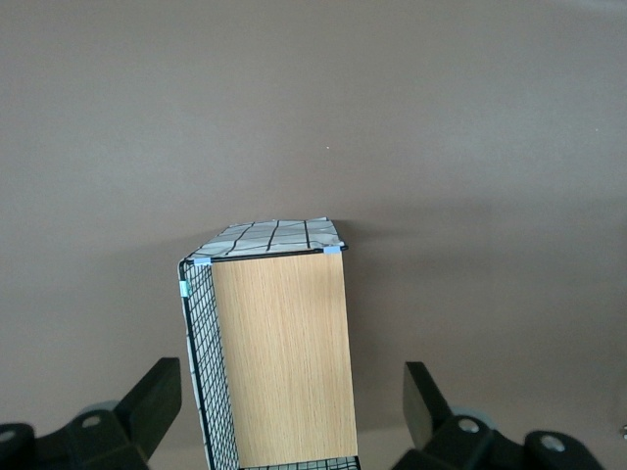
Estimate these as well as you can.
distance camera pixel (154, 443)
Reply in plain English.
Answer: Roughly 125 mm from the viewpoint.
Compute the norm of the vector from pixel (544, 337) to pixel (421, 279). Reply in plain English.
Answer: ~223 mm
How far off is pixel (270, 167) from whoever took this picture? Reply in plain English.
Answer: About 548 mm from the camera.
Along the viewing direction, how far away is pixel (306, 204)? Reply in plain English.
Answer: Around 560 mm.
the depth at pixel (186, 226)? Reply in plain English.
Answer: That's 557 mm.
Find the depth of pixel (421, 279). Reply in plain English.
Answer: Depth: 580 mm.
distance from pixel (507, 332) to pixel (154, 443)? Reply in plain English.
Answer: The distance is about 596 mm.
